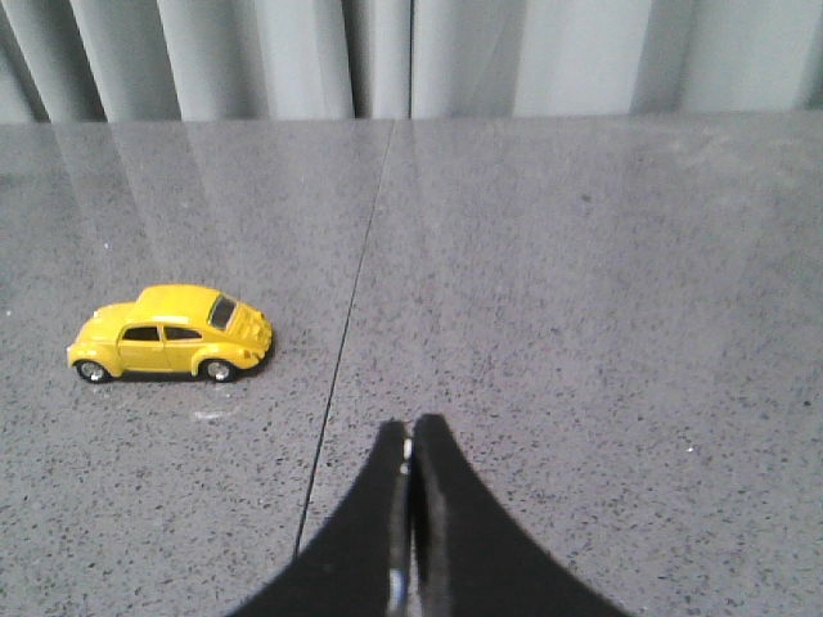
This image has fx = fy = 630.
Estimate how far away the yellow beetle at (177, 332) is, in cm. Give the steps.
Physical span ≈ 10.1 cm
Opposite edges: (78, 334), (271, 332)
Apparent span = √((271 - 78)² + (334 - 332)²) = 193 px
Distance from the camera = focal length × physical span / apparent span = 630 × 10.1 / 193 = 33.0 cm
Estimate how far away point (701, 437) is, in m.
0.298
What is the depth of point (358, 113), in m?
0.685
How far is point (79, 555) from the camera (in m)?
0.260
